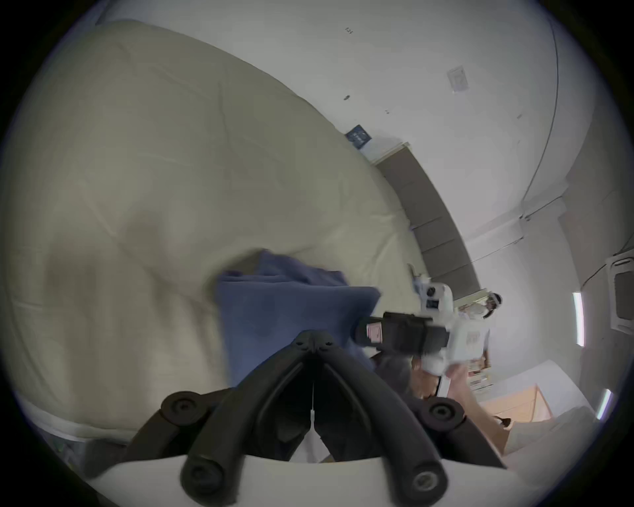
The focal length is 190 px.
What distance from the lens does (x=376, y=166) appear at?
4.280 ft

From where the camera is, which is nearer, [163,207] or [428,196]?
[163,207]

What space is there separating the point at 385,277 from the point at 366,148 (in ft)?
3.737

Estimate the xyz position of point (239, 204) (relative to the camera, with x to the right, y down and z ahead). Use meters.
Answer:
(-0.102, -0.065, 0.226)

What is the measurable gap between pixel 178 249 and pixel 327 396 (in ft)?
0.572

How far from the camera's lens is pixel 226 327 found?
0.513 ft

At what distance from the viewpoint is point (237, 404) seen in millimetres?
47

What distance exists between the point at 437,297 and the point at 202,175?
0.343 metres

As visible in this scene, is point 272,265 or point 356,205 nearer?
point 272,265

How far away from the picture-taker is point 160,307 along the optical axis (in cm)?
12.0

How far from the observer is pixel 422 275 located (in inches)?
34.36

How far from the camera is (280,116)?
0.435 metres

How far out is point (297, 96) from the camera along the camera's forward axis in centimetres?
70.3

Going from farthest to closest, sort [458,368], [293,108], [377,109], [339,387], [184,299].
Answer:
[377,109] → [293,108] → [458,368] → [184,299] → [339,387]

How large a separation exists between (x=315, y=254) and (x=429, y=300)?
0.614 ft

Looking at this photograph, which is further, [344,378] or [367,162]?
[367,162]

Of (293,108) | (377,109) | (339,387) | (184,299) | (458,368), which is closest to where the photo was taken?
(339,387)

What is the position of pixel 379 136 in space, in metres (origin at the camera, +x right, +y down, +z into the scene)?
(0.455, -0.863, 1.152)

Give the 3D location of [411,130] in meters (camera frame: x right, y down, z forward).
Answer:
(0.717, -0.940, 1.105)

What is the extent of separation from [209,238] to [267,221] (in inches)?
3.59

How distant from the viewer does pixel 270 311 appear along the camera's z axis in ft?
0.567

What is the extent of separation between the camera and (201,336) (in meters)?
0.139

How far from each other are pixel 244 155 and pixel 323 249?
21.2cm
